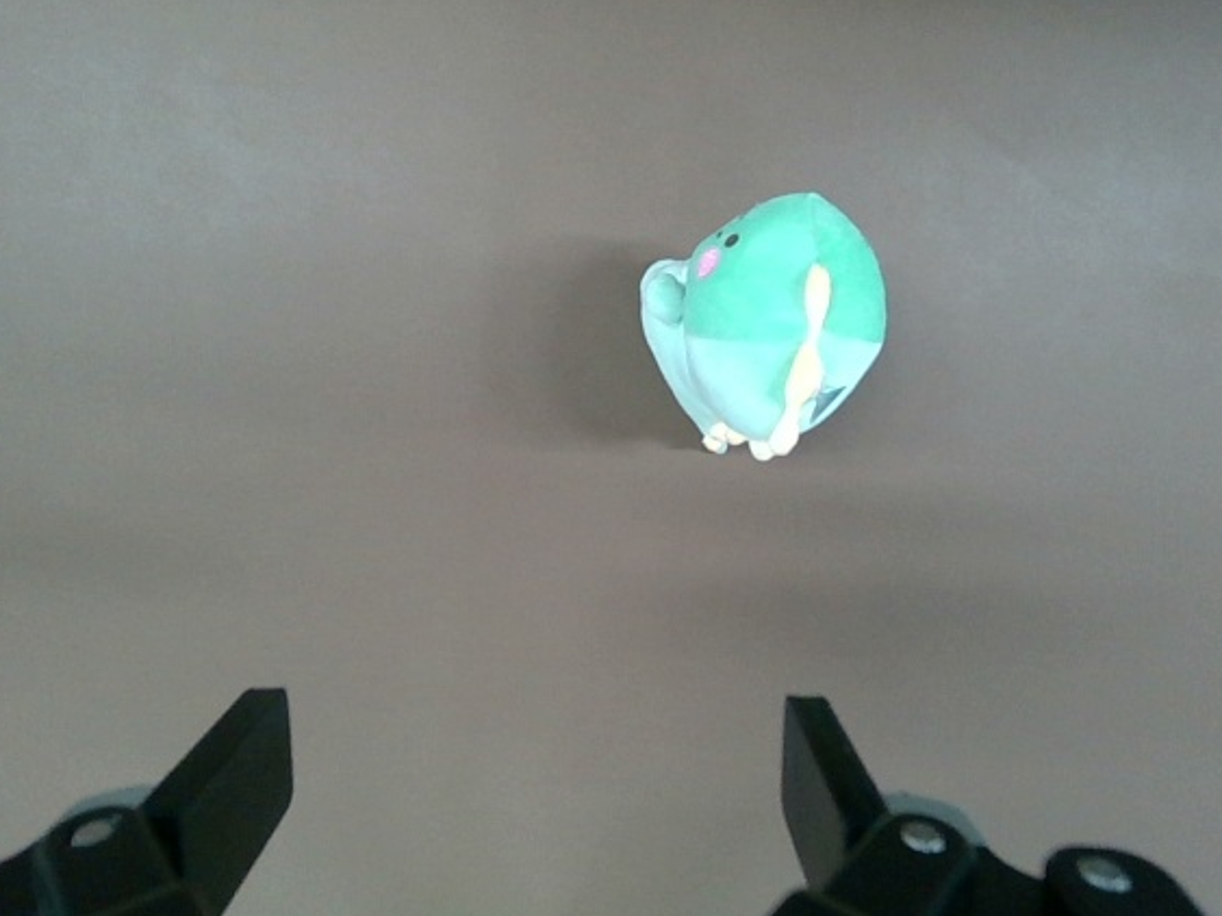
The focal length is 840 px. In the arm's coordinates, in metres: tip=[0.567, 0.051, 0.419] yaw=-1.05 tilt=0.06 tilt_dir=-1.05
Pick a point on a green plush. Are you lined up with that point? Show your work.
Green plush: pixel (765, 324)
Spot straight below the gripper: (543, 425)
Error right in the image ≈ 0.108 m
Error up in the image ≈ 0.070 m
Image right, in the arm's axes = (cos(yaw), sin(yaw)) = (cos(-1.05), sin(-1.05)) = (0.498, -0.867)
Image up, in the arm's axes = (-sin(yaw), cos(yaw)) = (0.867, 0.498)
Move = error right * image right + error up * image up = 0.108 * (0.498, -0.867) + 0.070 * (0.867, 0.498) = (0.114, -0.059) m
Target = tip + move = (0.567, 0.051) + (0.114, -0.059) = (0.681, -0.008) m
Distance to move = sqrt(0.114^2 + (-0.059)^2) = 0.128 m
Lined up (within 0.02 m)? 0.128 >= 0.02, so no
